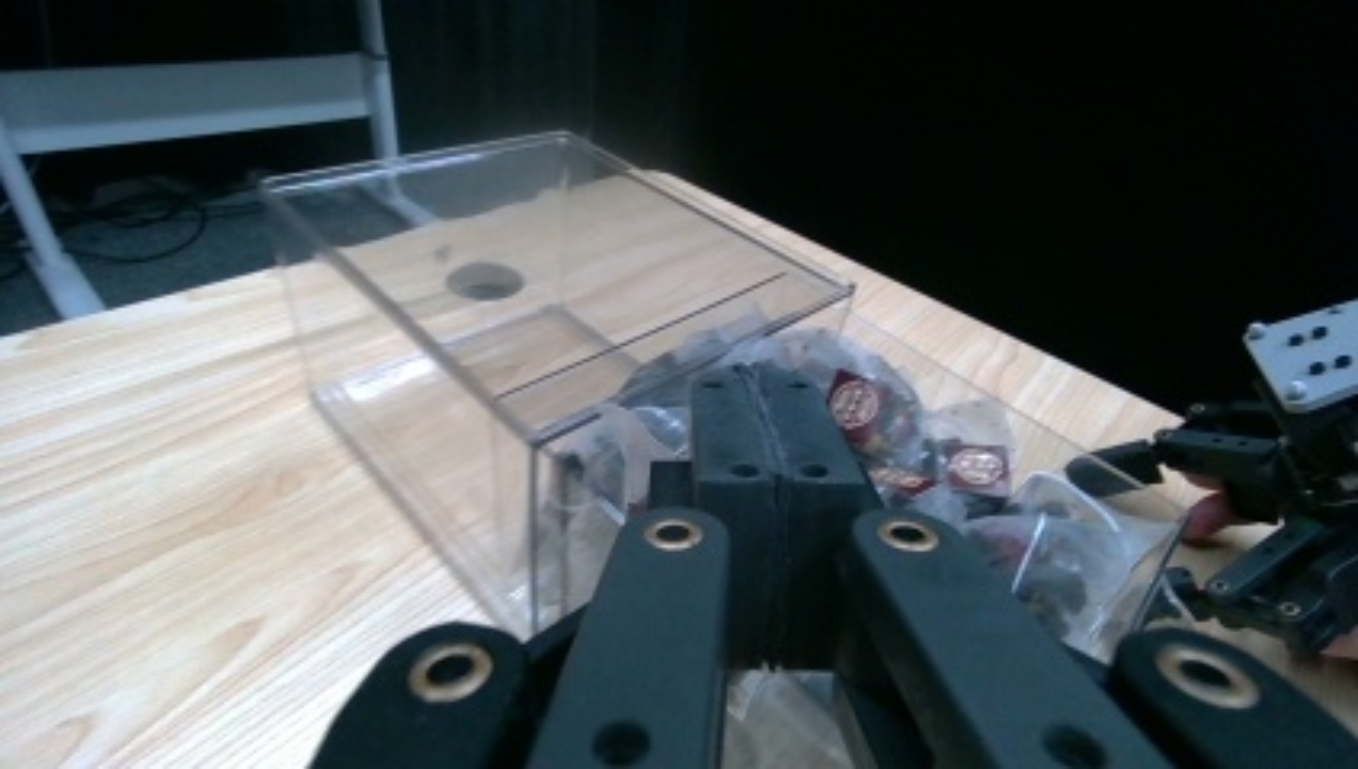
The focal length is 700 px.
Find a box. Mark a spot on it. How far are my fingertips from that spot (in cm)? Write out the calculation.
Where the fingertips would meet: at (738, 431), depth ≈ 11.4 cm
Box: at (510, 283), depth ≈ 39.3 cm
Forward = object depth − fingertip depth = 39.3 − 11.4 = 27.9 cm
Right of the fingertips ≈ -10.5 cm
Down from the fingertips ≈ -6.5 cm
Total distance = √(forward² + right² + down²) = √(27.9² + (-10.5)² + (-6.5)²) = 30.5 cm
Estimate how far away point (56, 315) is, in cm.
130.9
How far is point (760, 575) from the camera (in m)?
0.082
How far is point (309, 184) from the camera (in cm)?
28.2
